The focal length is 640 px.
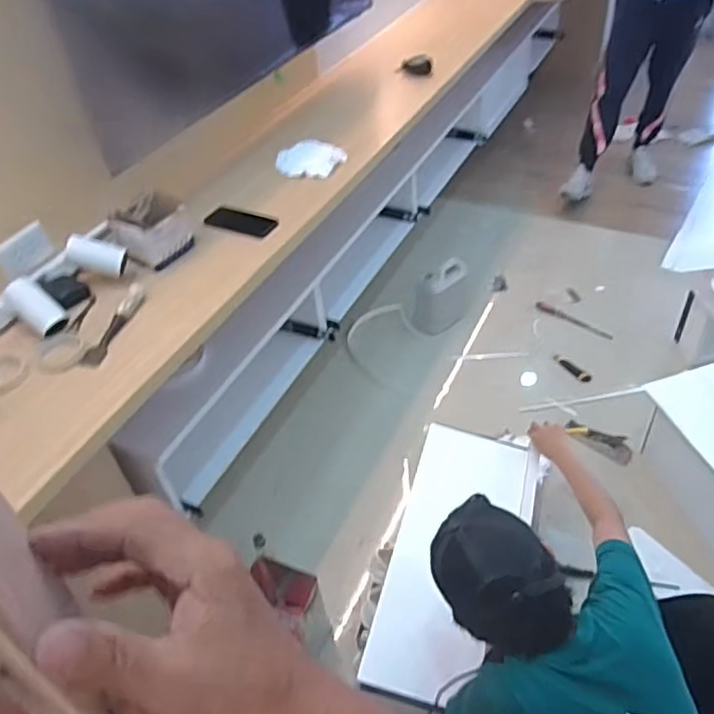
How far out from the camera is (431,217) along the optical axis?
2316mm

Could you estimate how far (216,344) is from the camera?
1470 mm

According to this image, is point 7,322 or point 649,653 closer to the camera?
point 649,653

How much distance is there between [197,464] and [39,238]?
1.866ft

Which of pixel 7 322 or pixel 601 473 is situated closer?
pixel 7 322

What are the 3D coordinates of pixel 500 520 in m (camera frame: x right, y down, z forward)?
(0.214, 0.242, 0.933)

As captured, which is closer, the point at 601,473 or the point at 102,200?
the point at 102,200

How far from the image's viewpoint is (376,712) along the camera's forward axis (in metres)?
0.309

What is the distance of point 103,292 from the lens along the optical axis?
1.308 m

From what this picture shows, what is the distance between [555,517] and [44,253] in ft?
4.352

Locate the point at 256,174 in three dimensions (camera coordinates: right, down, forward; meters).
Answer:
(-0.243, -0.449, 1.634)

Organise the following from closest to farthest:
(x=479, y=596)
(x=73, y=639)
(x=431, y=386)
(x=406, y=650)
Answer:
(x=73, y=639) → (x=479, y=596) → (x=406, y=650) → (x=431, y=386)

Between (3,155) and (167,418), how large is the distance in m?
0.569

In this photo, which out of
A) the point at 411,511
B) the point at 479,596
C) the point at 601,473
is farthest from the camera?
the point at 601,473

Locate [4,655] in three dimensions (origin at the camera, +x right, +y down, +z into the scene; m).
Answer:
(-0.127, 0.109, 0.244)

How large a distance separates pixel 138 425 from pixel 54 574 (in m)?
1.083

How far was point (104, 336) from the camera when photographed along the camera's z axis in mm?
1215

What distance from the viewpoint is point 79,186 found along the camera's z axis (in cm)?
136.7

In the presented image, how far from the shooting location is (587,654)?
88.8cm

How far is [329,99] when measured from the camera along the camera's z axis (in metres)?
1.926

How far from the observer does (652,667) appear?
35.30 inches

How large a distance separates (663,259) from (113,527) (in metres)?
2.533

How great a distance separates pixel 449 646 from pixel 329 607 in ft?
1.388
